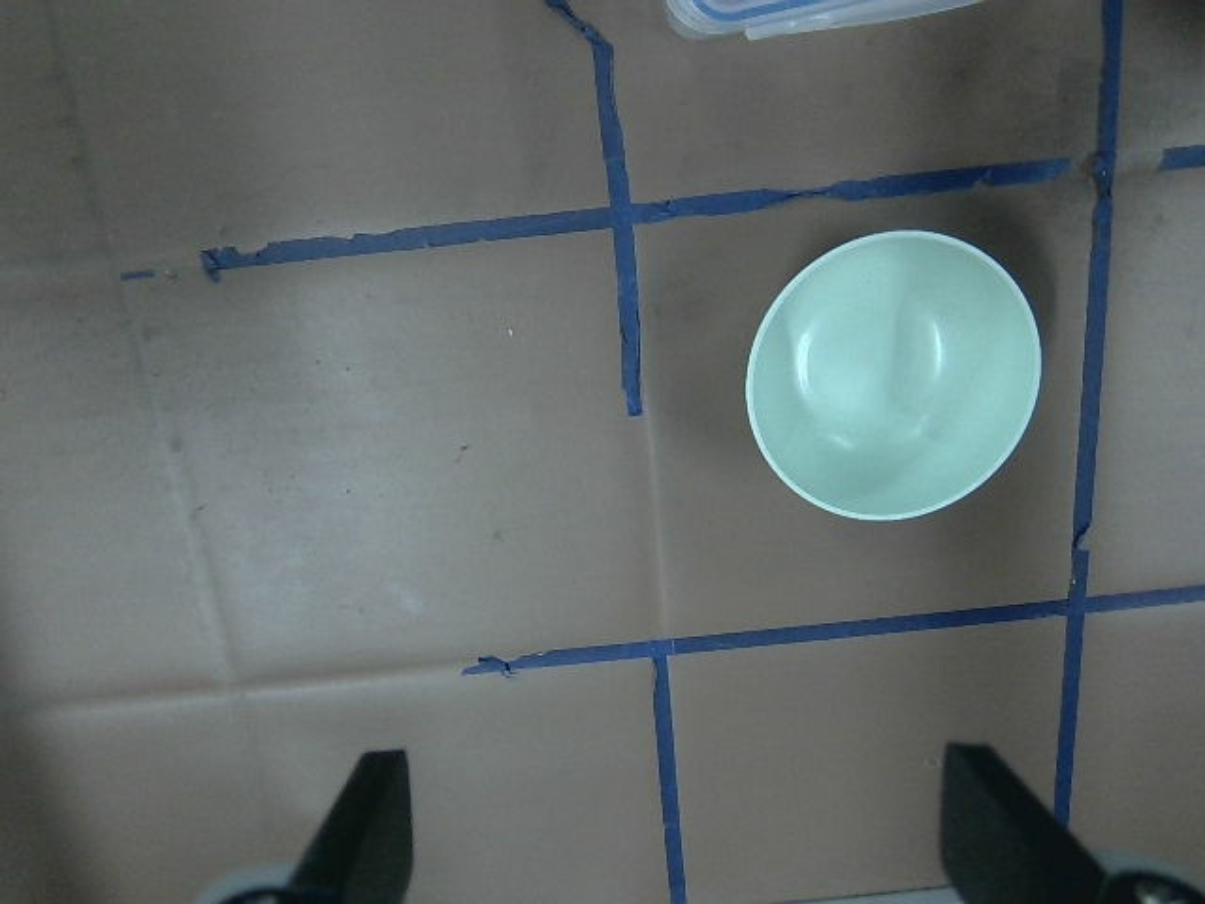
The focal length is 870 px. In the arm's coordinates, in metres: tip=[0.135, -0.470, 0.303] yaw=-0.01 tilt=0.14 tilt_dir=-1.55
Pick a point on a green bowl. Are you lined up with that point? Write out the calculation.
Green bowl: pixel (893, 381)
Going straight down, the gripper lands at: (628, 427)
Gap right in the image ≈ 0.137 m
Gap up in the image ≈ 0.024 m
Image right, in the arm's axes = (cos(yaw), sin(yaw)) = (cos(-0.01), sin(-0.01)) = (1.000, -0.010)
Image up, in the arm's axes = (-sin(yaw), cos(yaw)) = (0.010, 1.000)
Move = gap right × image right + gap up × image up = 0.137 × (1.000, -0.010) + 0.024 × (0.010, 1.000) = (0.137, 0.023) m
New position = tip + move = (0.135, -0.470) + (0.137, 0.023) = (0.272, -0.447) m
Length of the move = √(0.137² + 0.023²) = 0.139 m
Lined up (within 0.02 m)? 0.139 ≥ 0.02, so no
